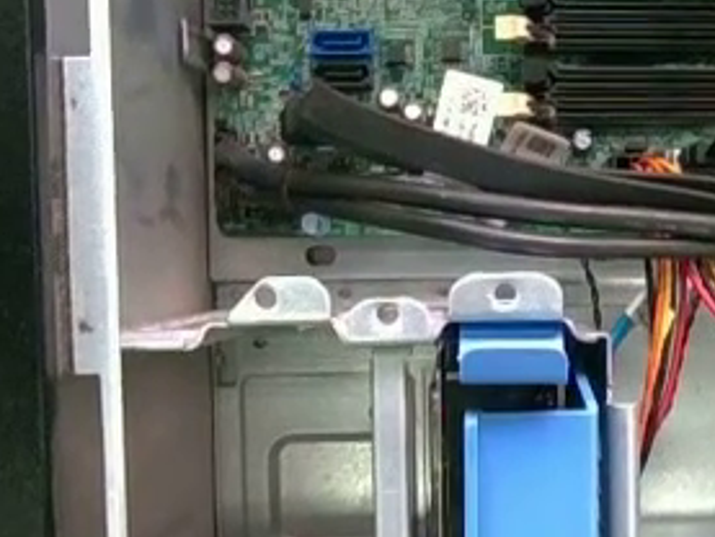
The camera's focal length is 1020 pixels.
Q1. How far do you reckon the disk at (530,476) is from the spot at (45,34)? Round it.
A1. That's roughly 9 centimeters.

Q2. Say whether the disk at (530,476) is located less than 9 centimeters from the camera that shot this.
A2. no

Q3. Which one is more distant from the lens: the spot at (365,380) or the spot at (60,210)?
A3. Probably the spot at (365,380).

